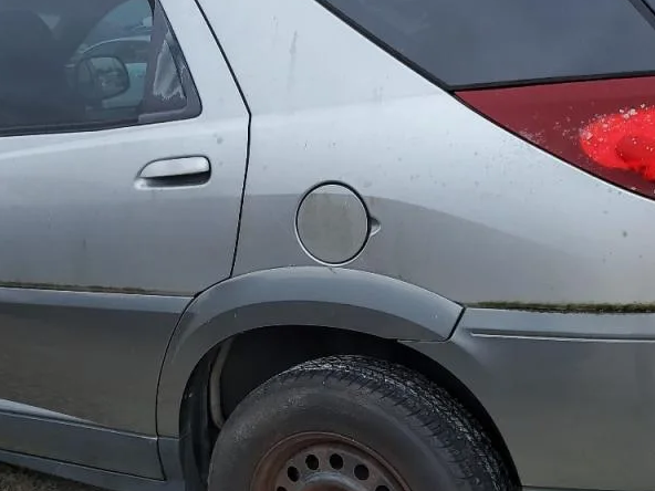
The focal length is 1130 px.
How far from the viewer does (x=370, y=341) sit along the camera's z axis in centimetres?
254

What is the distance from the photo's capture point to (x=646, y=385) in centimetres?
220

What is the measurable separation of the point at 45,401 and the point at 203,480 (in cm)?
48

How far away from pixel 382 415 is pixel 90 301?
2.68ft

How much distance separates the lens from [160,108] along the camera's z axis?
2.66 meters

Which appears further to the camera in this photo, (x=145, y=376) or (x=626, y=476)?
(x=145, y=376)

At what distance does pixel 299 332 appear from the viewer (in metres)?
2.64

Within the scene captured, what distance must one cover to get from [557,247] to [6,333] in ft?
4.85

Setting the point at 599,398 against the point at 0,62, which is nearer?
the point at 599,398

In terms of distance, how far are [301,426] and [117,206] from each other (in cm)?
68

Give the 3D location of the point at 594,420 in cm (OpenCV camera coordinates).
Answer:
(52, 34, 225)

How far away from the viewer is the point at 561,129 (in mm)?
2213

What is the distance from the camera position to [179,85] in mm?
2644

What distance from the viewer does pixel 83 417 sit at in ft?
9.42

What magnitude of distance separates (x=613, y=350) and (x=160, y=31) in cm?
128

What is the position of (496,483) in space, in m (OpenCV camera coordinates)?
(0.35, 0.50, 2.38)

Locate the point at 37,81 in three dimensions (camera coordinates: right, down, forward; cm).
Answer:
(-76, -43, 292)

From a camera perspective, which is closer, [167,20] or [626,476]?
[626,476]

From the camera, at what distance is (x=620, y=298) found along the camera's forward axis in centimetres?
218

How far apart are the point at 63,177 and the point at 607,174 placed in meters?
1.30

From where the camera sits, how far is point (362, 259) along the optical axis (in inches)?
93.2
